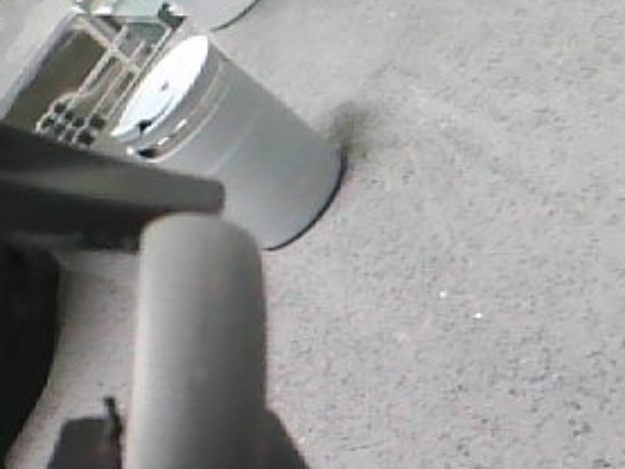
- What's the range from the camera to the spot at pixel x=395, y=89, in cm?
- ~76.6 centimetres
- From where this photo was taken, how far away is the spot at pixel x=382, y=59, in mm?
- ~811 millimetres
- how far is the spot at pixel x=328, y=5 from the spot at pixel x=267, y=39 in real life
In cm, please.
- ~8.2 centimetres
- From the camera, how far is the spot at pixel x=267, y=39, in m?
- ~1.014 metres
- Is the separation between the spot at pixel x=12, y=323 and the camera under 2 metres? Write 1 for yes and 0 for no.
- 1
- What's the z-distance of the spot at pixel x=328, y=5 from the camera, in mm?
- ~955 millimetres
